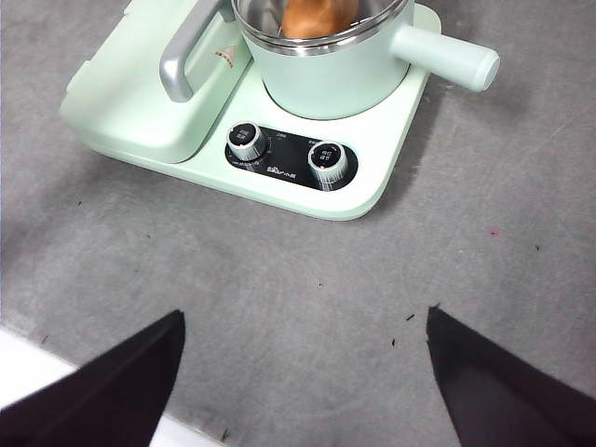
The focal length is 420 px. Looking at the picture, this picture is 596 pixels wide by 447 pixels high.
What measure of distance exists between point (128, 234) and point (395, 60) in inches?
12.86

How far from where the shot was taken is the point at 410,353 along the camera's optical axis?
0.35 meters

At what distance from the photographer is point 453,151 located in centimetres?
42.4

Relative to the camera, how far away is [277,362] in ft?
1.21

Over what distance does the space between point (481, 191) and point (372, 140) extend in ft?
0.38

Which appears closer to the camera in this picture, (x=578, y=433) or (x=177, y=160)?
(x=578, y=433)

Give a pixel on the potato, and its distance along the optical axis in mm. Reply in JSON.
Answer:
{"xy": [315, 17], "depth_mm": 355}

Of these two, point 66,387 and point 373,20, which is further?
point 373,20

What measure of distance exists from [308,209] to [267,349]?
0.13 metres

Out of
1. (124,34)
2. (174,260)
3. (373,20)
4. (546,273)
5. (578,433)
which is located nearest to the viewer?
(578,433)

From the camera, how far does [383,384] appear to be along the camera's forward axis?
1.131ft

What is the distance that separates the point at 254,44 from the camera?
1.152 ft

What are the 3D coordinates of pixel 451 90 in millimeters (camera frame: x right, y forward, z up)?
(158, 456, 142)

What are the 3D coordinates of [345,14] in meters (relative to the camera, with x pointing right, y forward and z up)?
(0.035, 0.369, 0.182)

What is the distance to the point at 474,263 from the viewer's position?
37.2 centimetres

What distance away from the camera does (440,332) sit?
0.356 feet

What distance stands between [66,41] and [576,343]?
2.479 feet

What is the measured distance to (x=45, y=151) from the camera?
547 millimetres
